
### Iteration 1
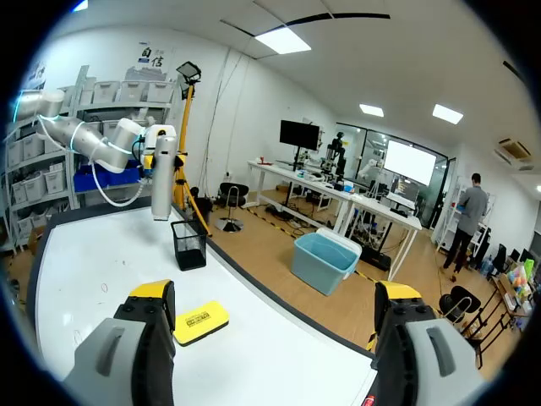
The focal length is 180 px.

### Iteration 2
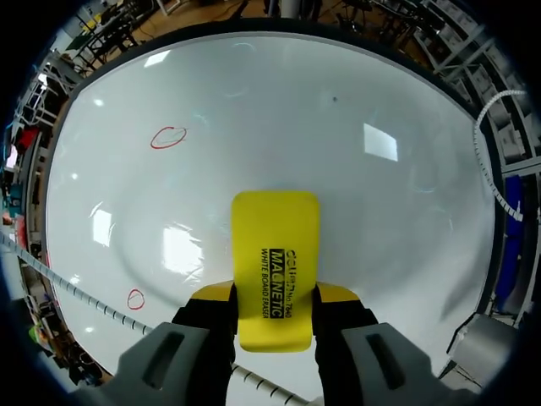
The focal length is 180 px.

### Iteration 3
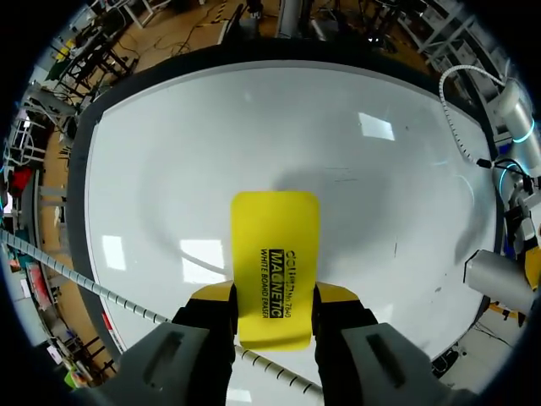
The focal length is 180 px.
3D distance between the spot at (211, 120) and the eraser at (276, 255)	0.16 m
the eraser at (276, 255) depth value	0.09 m
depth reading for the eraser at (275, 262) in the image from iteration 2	0.09 m
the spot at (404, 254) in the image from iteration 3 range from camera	0.17 m
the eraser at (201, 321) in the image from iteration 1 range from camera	0.24 m
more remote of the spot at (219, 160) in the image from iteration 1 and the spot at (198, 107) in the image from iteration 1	the spot at (219, 160) in the image from iteration 1
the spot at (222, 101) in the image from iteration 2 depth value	0.13 m
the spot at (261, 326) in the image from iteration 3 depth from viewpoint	0.09 m
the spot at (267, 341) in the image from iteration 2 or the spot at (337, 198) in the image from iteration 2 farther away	the spot at (337, 198) in the image from iteration 2
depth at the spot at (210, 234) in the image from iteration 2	0.12 m
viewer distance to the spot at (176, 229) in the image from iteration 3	0.17 m
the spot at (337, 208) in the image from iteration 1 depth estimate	3.98 m
